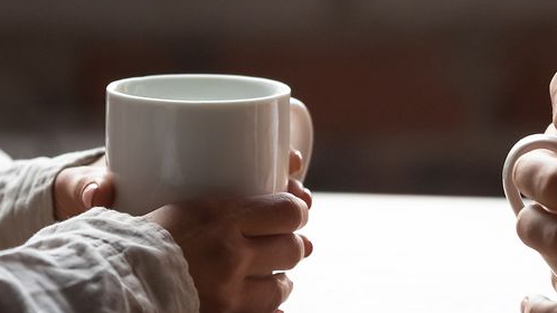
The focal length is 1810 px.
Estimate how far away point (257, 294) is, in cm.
82.9
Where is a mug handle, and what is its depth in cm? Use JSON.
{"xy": [518, 200], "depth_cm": 82.5}
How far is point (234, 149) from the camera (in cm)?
82.0
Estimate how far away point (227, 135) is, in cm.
81.4
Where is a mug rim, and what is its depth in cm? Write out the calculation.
Position in the image: (172, 101)
Endpoints: (105, 87), (289, 87)
Span in the image = 289 - 105 = 184 px
True span ≈ 8.6 cm
Distance = focal length × true span / span in the image = 1810 × 8.6 / 184 = 84.6 cm
